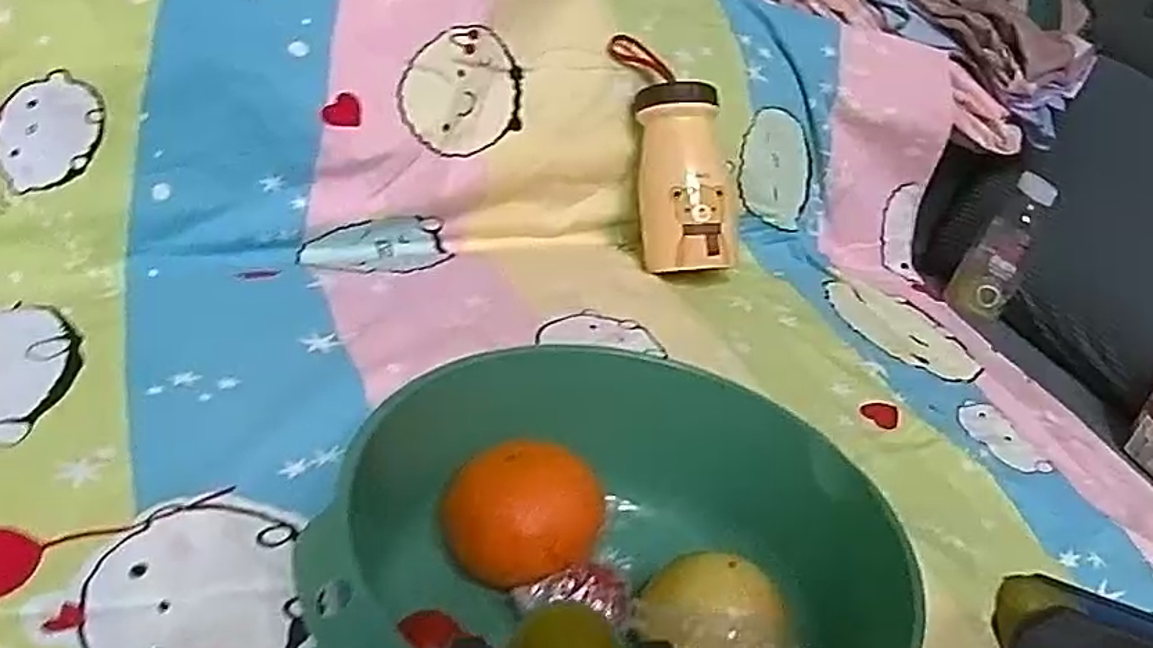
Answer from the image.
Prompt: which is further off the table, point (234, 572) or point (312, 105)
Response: It's point (312, 105).

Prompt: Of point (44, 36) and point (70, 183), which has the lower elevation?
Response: It's point (70, 183).

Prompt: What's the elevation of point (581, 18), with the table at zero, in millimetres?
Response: It's 158 millimeters up.

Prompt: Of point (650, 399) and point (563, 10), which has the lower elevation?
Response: It's point (650, 399).

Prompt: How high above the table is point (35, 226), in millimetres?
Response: Its height is 25 millimeters.

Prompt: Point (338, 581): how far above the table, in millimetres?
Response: Its height is 69 millimeters.

